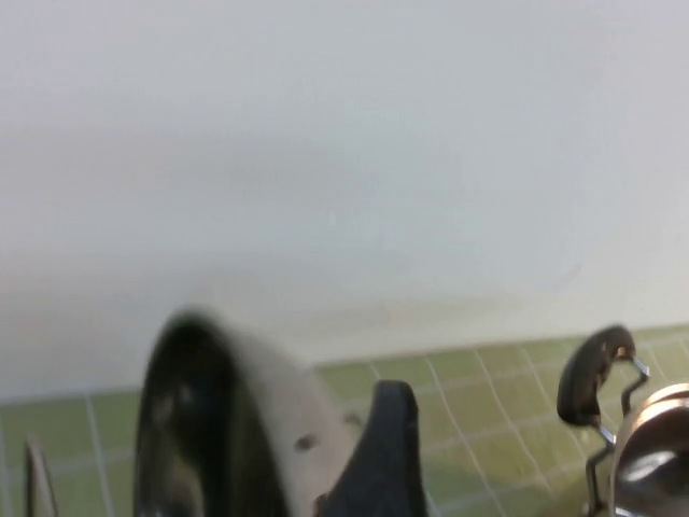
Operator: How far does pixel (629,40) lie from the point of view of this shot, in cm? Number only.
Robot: 33.8
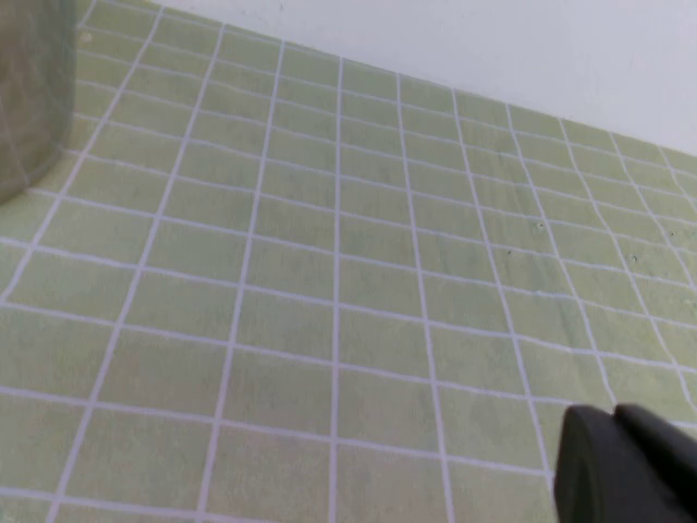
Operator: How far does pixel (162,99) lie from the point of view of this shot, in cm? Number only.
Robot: 44.1
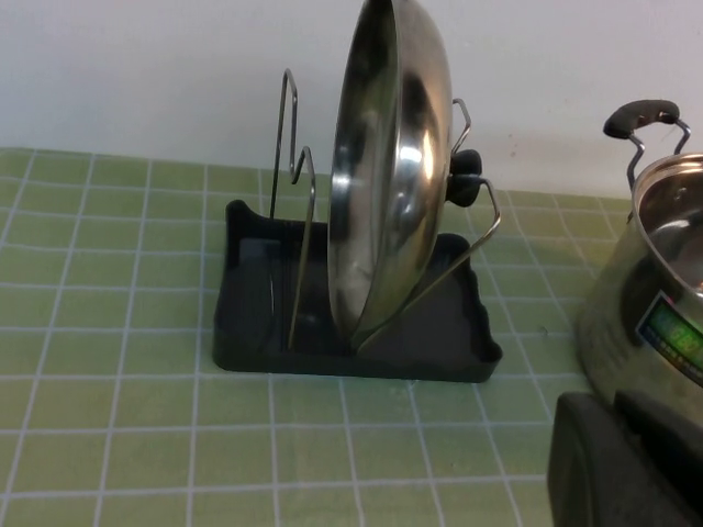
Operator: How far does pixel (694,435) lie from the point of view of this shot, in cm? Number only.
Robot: 9.3
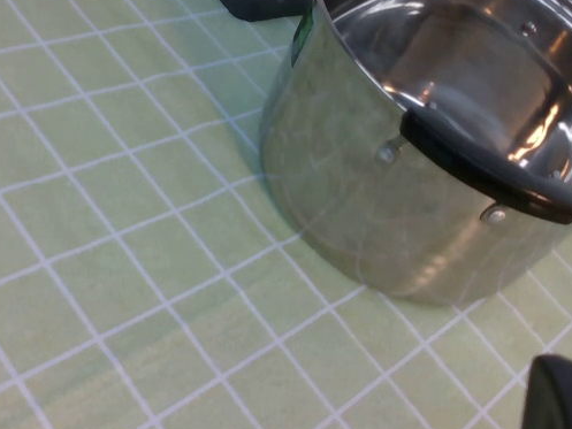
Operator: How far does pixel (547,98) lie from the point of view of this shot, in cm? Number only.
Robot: 49.2
